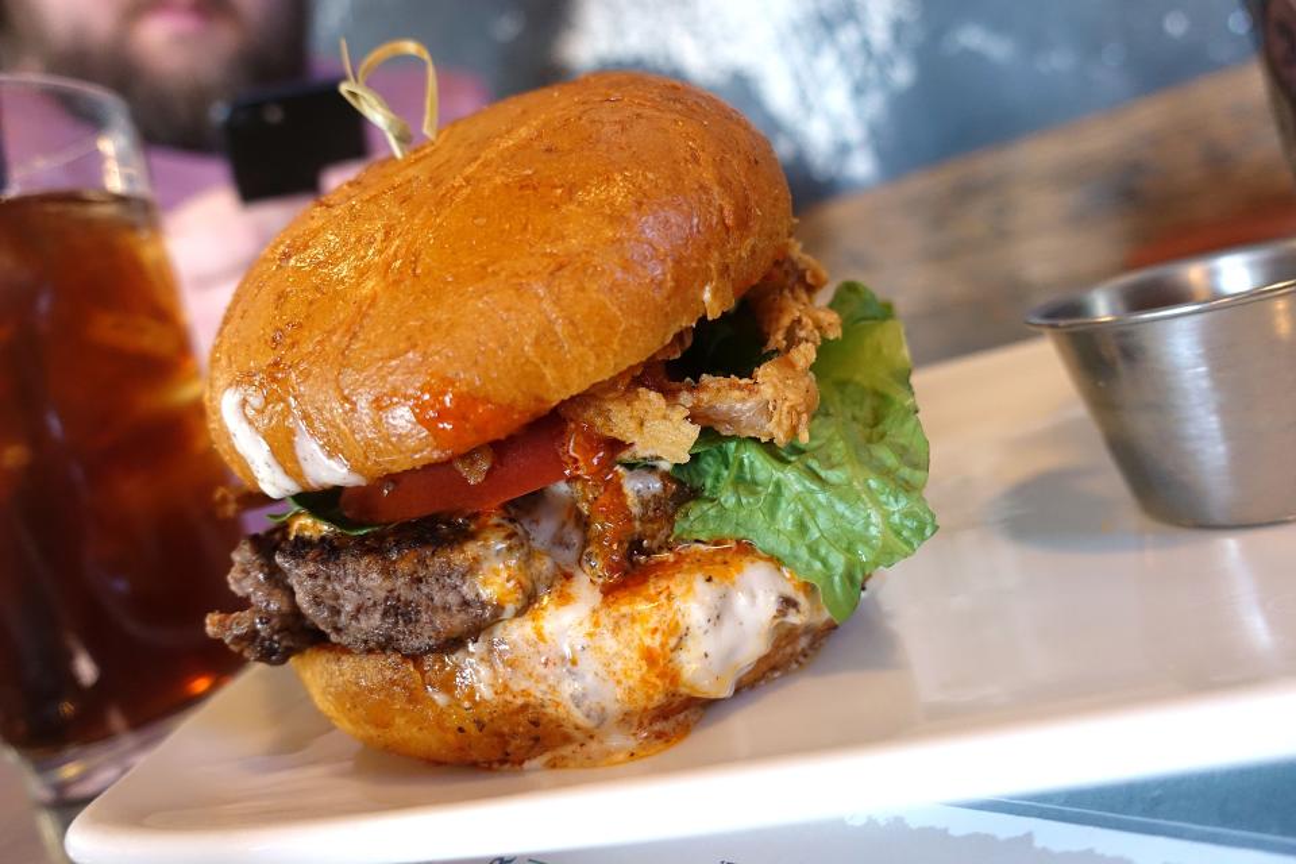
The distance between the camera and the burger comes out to 0.231 m.
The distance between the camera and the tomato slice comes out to 0.234 m.
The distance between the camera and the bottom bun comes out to 0.228 m.
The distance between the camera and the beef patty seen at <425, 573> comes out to 0.229 m.
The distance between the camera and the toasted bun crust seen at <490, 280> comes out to 0.212 m.
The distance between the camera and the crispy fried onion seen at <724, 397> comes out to 0.227 m.
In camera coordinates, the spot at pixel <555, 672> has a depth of 0.229 m.
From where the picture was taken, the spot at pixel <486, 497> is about 0.233 m away.
